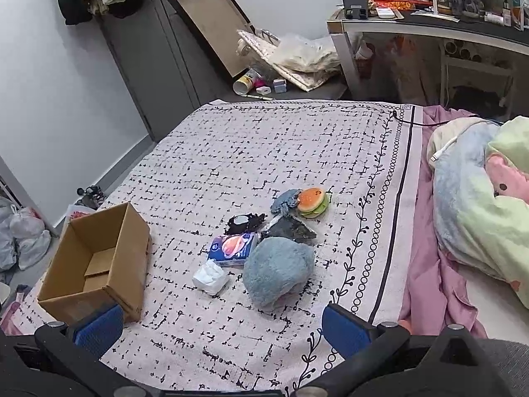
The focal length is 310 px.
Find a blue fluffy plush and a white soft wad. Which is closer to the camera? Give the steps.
Blue fluffy plush: pixel (277, 270), depth ≈ 36.4 cm
White soft wad: pixel (211, 278), depth ≈ 44.3 cm
Comparison: 36.4 < 44.3
Closer to the camera: blue fluffy plush
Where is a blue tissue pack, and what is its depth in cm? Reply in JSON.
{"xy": [232, 248], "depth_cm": 47.1}
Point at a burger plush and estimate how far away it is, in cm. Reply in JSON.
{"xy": [313, 202], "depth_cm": 46.6}
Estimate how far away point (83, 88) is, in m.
1.526
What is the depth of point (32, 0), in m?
1.052
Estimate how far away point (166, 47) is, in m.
1.440
